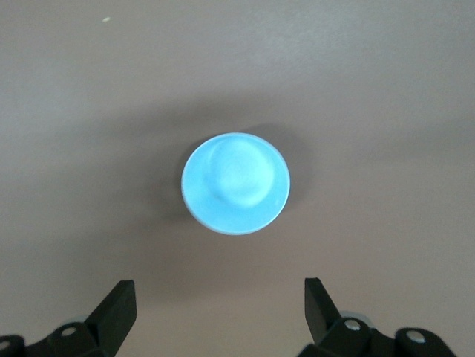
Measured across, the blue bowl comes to 12.8 cm.
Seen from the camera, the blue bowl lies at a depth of 36.5 cm.
